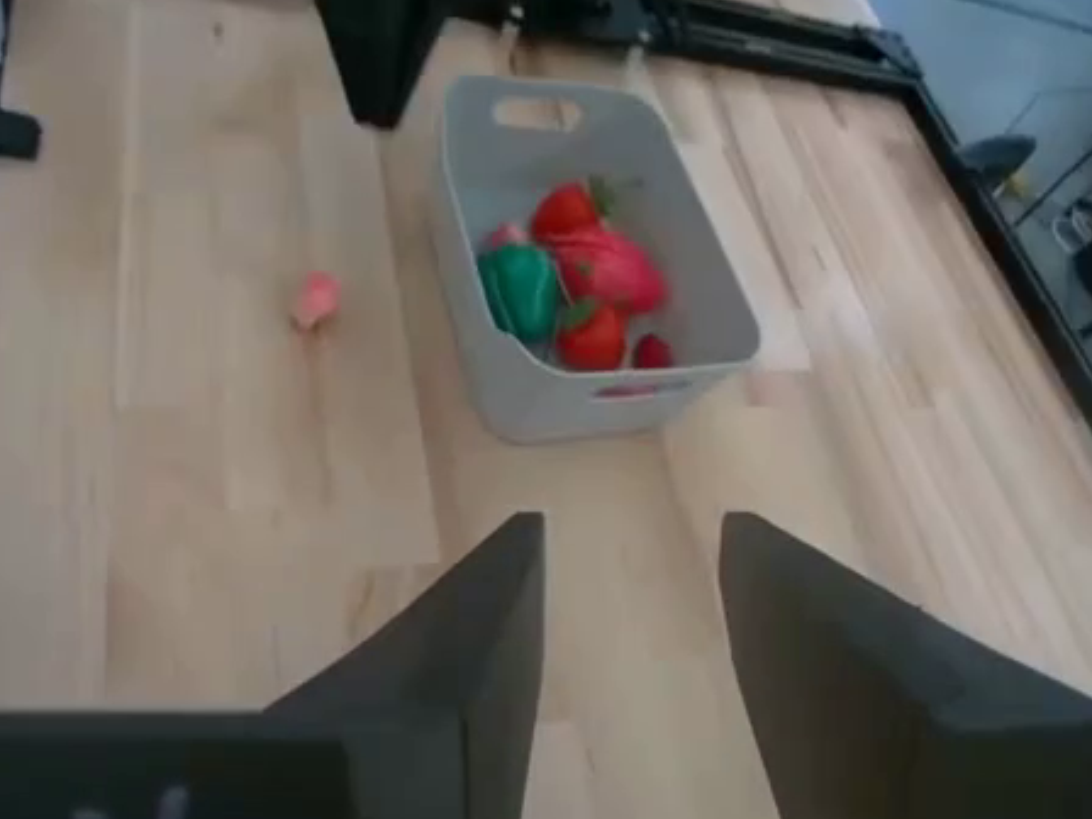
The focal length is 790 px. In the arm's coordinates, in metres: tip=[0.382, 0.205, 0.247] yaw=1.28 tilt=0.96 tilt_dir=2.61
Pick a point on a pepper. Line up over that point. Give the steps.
Pepper: pixel (517, 274)
Going straight down, the gripper lands at: (387, 774)
Gap right in the picture ≈ 0.035 m
Gap up in the picture ≈ 0.236 m
Picture right, in the arm's axes = (cos(yaw), sin(yaw)) = (cos(1.28), sin(1.28)) = (0.287, 0.958)
Picture up, in the arm's axes = (-sin(yaw), cos(yaw)) = (-0.958, 0.287)
Move = gap right * picture right + gap up * picture up = 0.035 * (0.287, 0.958) + 0.236 * (-0.958, 0.287) = (-0.216, 0.101) m
Goal = tip + move = (0.382, 0.205) + (-0.216, 0.101) = (0.166, 0.306) m
Distance to move = sqrt((-0.216)^2 + 0.101^2) = 0.238 m
Lined up already (within 0.02 m)? 0.238 >= 0.02, so no
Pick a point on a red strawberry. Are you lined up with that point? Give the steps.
Red strawberry: pixel (649, 344)
Going straight down, the gripper lands at: (387, 774)
Gap right in the picture ≈ 0.123 m
Gap up in the picture ≈ 0.232 m
Picture right, in the arm's axes = (cos(yaw), sin(yaw)) = (cos(1.28), sin(1.28)) = (0.287, 0.958)
Picture up, in the arm's axes = (-sin(yaw), cos(yaw)) = (-0.958, 0.287)
Move = gap right * picture right + gap up * picture up = 0.123 * (0.287, 0.958) + 0.232 * (-0.958, 0.287) = (-0.187, 0.184) m
Goal = tip + move = (0.382, 0.205) + (-0.187, 0.184) = (0.195, 0.389) m
Distance to move = sqrt((-0.187)^2 + 0.184^2) = 0.262 m
Lined up (within 0.02 m)? 0.262 >= 0.02, so no
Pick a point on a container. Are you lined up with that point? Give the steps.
Container: pixel (508, 162)
Going straight down, the gripper lands at: (387, 774)
Gap right in the picture ≈ 0.028 m
Gap up in the picture ≈ 0.331 m
Picture right, in the arm's axes = (cos(yaw), sin(yaw)) = (cos(1.28), sin(1.28)) = (0.287, 0.958)
Picture up, in the arm's axes = (-sin(yaw), cos(yaw)) = (-0.958, 0.287)
Move = gap right * picture right + gap up * picture up = 0.028 * (0.287, 0.958) + 0.331 * (-0.958, 0.287) = (-0.309, 0.122) m
Goal = tip + move = (0.382, 0.205) + (-0.309, 0.122) = (0.073, 0.327) m
Distance to move = sqrt((-0.309)^2 + 0.122^2) = 0.332 m
Lined up (within 0.02 m)? 0.332 >= 0.02, so no
